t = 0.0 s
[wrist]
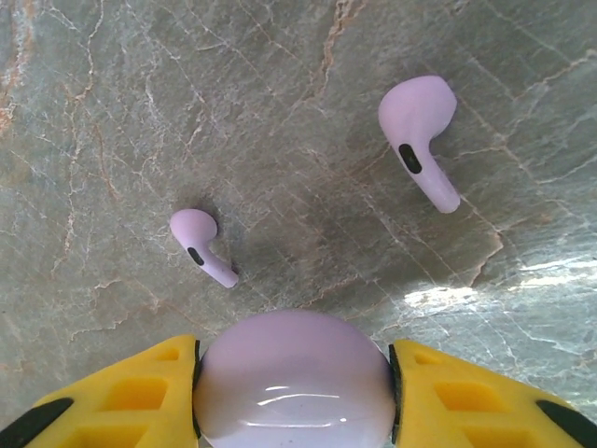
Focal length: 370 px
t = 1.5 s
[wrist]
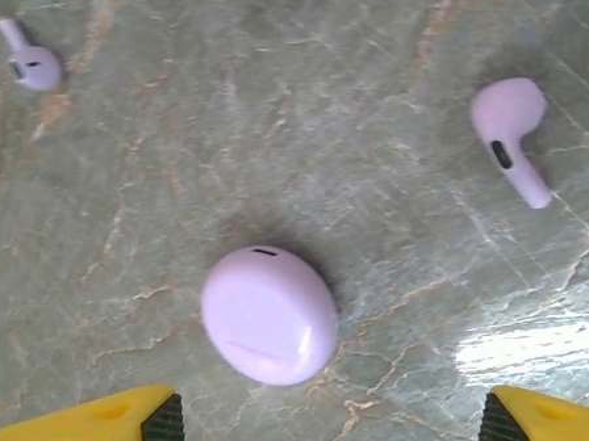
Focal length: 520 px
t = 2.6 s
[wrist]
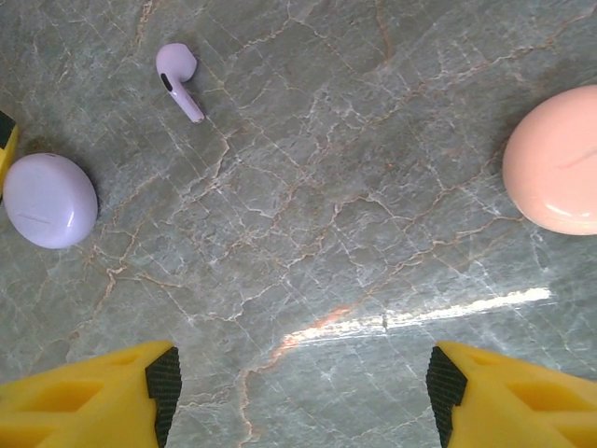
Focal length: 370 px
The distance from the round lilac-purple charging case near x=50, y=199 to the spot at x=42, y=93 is 2.3 inches.
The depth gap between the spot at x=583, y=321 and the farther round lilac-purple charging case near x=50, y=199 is 1.2 inches.
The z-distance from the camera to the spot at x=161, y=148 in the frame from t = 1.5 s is 7.3 inches.
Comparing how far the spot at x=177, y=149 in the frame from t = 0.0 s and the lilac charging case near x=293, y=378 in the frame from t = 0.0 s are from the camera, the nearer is the lilac charging case near x=293, y=378 in the frame from t = 0.0 s.
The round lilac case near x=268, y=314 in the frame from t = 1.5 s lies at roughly 6.4 inches from the camera.
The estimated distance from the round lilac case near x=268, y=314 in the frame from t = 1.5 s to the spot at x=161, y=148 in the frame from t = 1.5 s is 2.8 inches.
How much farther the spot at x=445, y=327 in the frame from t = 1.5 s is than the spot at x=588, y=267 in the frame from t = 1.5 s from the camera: 1.1 inches.
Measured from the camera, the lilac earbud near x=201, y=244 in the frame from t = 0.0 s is 4.7 inches away.
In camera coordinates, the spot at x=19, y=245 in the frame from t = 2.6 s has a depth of 8.6 inches.
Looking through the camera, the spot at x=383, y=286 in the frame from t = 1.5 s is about 6.4 inches away.
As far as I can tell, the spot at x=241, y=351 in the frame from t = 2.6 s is 7.7 inches from the camera.
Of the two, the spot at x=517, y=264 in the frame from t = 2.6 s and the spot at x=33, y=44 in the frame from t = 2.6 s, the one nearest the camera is the spot at x=517, y=264 in the frame from t = 2.6 s.
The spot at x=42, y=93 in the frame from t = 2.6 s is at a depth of 7.3 inches.
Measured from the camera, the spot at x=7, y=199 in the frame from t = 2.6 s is 7.3 inches away.
